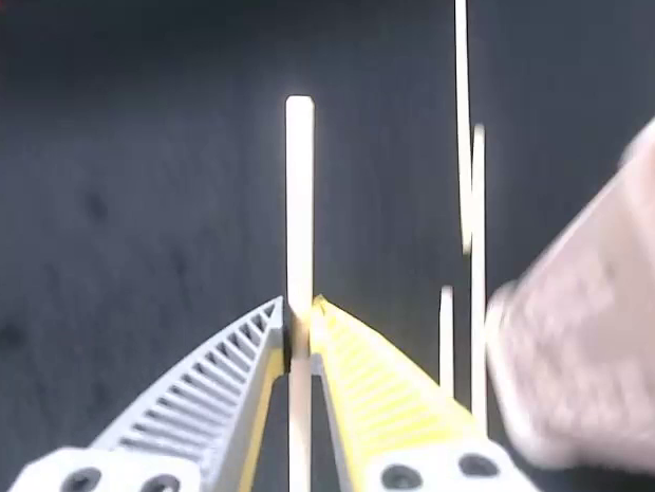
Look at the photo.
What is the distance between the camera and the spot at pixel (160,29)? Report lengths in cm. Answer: 30.2 centimeters
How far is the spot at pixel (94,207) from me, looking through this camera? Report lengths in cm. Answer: 27.8 centimeters
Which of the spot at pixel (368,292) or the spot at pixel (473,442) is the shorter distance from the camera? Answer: The spot at pixel (473,442)
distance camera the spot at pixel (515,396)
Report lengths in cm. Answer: 22.1 centimeters
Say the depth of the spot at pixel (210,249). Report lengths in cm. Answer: 26.2 centimeters
